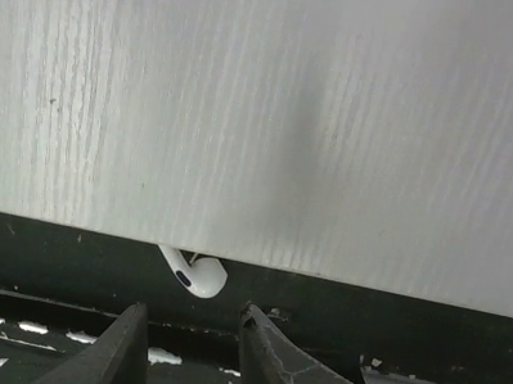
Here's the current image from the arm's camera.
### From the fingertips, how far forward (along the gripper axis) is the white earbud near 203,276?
1.5 in

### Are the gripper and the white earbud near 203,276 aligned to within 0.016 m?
nope

